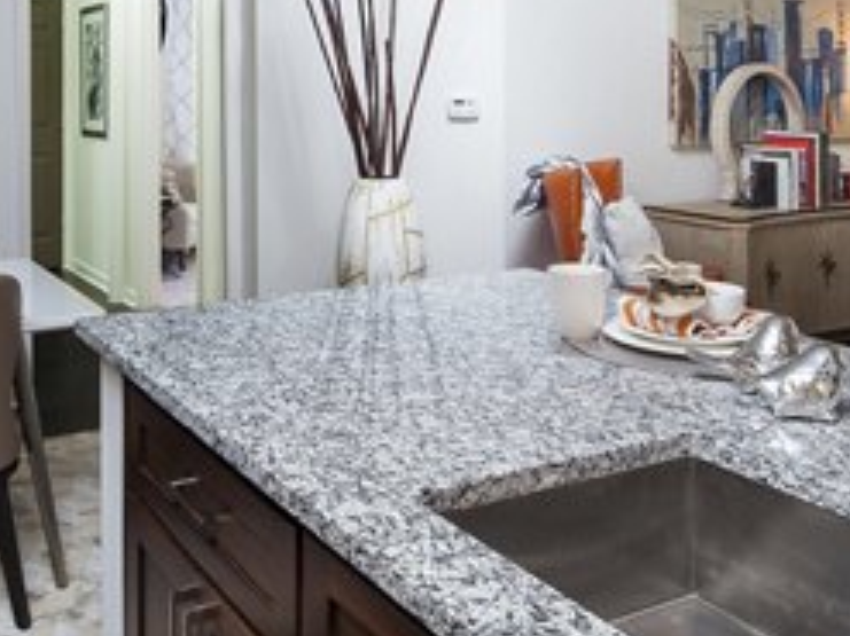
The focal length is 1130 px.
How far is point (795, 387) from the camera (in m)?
1.309
